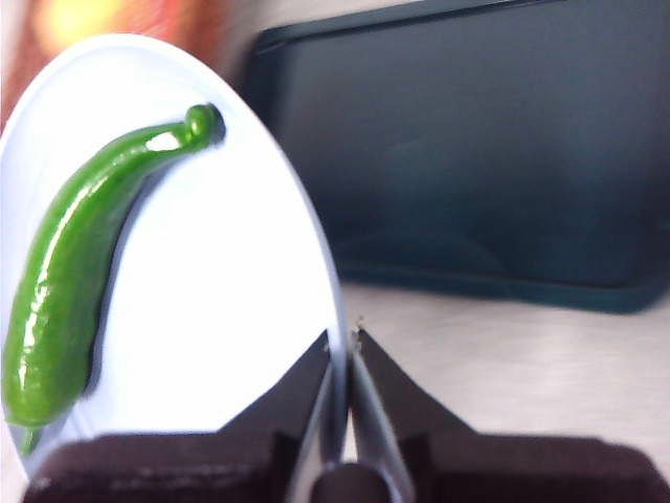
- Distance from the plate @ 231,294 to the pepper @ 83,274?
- Approximately 2.6 inches.
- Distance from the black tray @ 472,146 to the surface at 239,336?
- Approximately 6.2 inches.
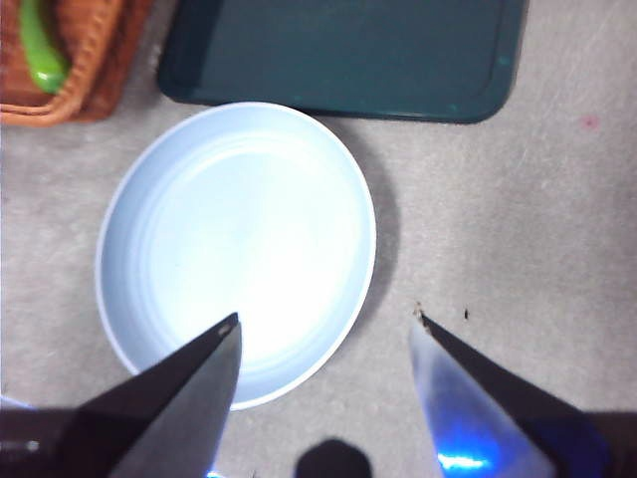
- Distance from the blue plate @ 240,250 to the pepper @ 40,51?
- Approximately 9.3 inches.
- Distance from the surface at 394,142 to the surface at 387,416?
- Approximately 6.7 inches.
